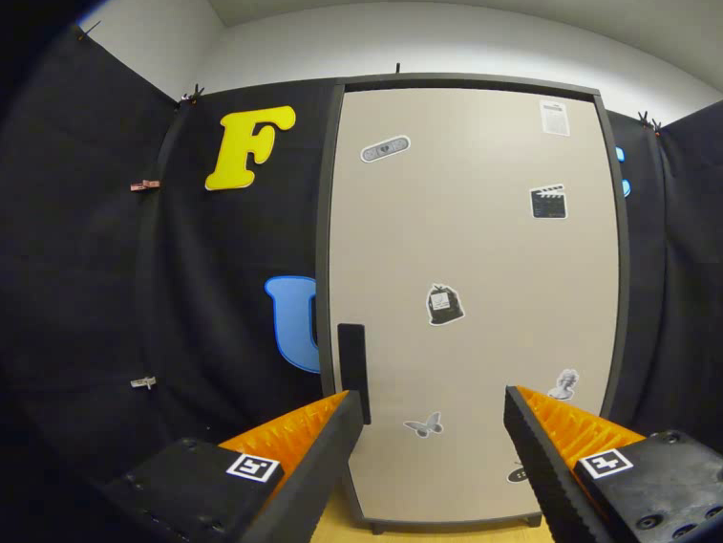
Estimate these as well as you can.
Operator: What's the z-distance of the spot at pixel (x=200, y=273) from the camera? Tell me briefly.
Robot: Looks like 94.4 cm.
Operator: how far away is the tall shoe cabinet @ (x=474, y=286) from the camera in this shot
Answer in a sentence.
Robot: It's about 34.3 cm away.
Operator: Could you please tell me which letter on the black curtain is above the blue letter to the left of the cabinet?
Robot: The yellow letter F is above the blue letter.
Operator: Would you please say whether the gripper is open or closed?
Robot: It is open.
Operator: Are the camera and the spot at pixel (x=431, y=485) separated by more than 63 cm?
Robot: no
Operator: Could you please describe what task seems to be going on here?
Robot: The gripper seems to be approaching the cabinet, perhaps to open its door.
